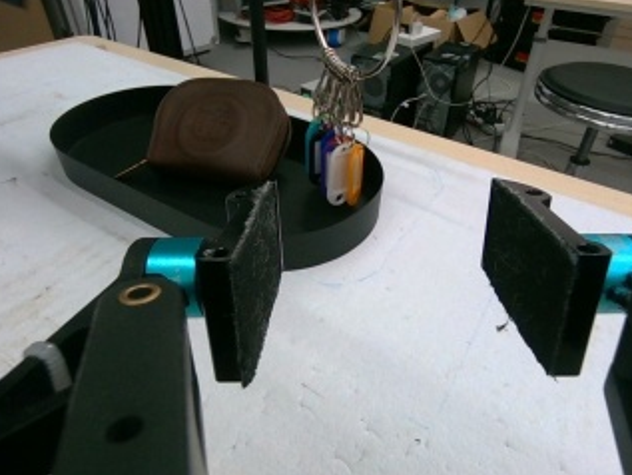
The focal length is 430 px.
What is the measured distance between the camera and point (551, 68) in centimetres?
97.0

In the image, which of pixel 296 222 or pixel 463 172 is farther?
pixel 463 172

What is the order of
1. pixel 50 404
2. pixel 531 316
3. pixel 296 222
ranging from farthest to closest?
pixel 296 222
pixel 531 316
pixel 50 404

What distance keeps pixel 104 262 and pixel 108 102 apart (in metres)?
0.21

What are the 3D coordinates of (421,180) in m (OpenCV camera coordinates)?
(0.091, -0.049, 0.367)

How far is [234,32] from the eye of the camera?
2827 mm

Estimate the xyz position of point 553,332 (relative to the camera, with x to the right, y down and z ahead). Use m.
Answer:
(0.046, 0.018, 0.081)

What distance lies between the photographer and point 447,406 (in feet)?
0.69

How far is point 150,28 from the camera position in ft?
4.47

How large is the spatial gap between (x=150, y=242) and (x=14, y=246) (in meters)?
0.27

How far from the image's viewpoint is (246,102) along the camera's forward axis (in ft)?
1.15

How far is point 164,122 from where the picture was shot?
0.36 meters

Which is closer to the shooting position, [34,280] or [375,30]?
[34,280]

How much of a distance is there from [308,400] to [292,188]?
0.19 metres

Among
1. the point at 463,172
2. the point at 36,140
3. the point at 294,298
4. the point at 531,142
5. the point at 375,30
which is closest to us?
the point at 294,298

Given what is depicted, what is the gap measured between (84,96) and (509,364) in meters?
0.50

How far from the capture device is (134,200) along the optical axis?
1.030ft

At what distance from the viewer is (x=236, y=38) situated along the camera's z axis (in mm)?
2818

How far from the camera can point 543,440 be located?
0.20 meters

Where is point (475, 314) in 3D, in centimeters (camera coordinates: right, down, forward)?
(9.6, 4.6, 25.3)

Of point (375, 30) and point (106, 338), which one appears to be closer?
point (106, 338)

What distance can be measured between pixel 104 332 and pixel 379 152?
1.198 ft
